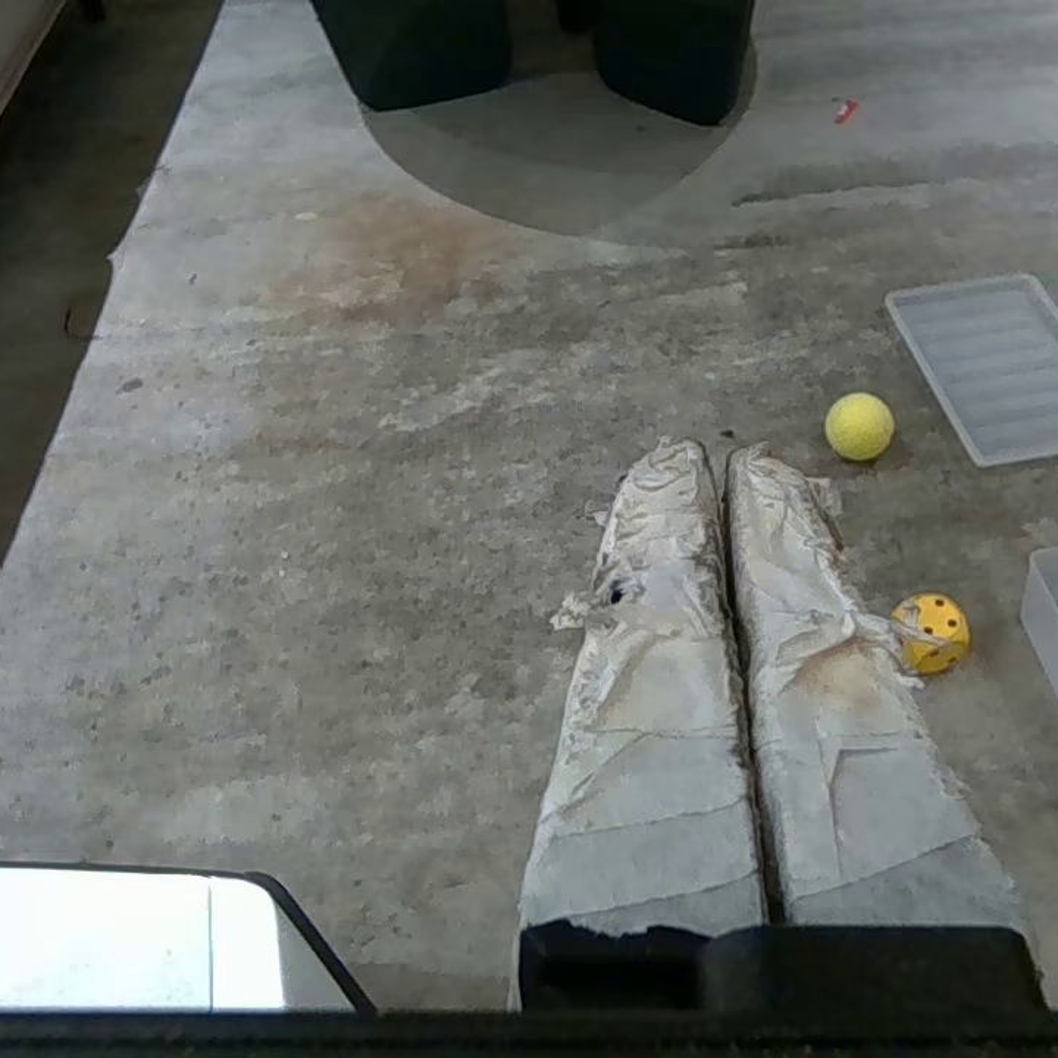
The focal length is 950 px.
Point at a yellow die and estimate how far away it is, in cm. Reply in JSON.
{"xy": [935, 629], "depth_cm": 77.4}
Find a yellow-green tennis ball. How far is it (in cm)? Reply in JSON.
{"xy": [857, 416], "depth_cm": 91.9}
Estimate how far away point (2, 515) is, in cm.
96.7
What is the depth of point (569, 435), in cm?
99.4
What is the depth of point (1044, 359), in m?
1.029
